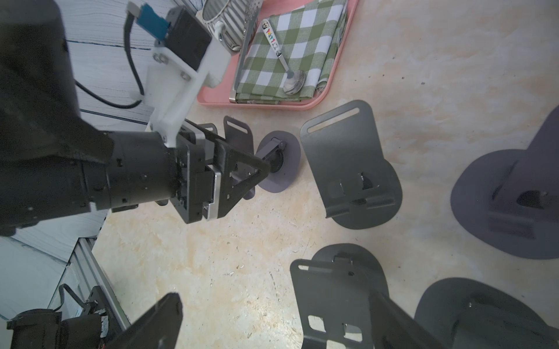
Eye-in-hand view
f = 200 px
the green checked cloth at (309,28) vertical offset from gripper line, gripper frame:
0.158 m up
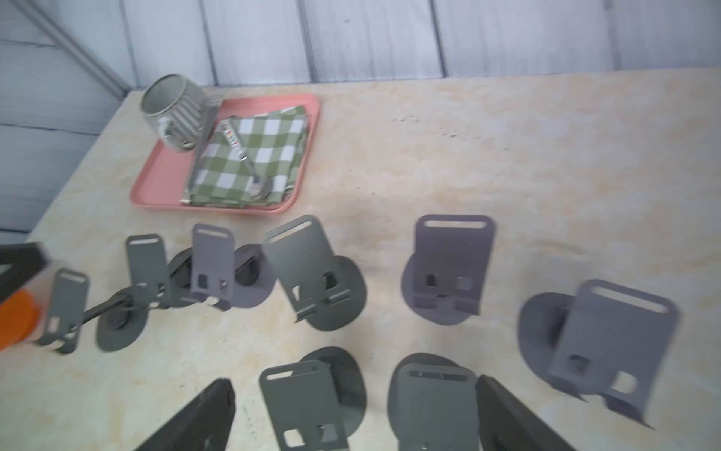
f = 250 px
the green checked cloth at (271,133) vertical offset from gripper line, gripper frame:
0.048 m up
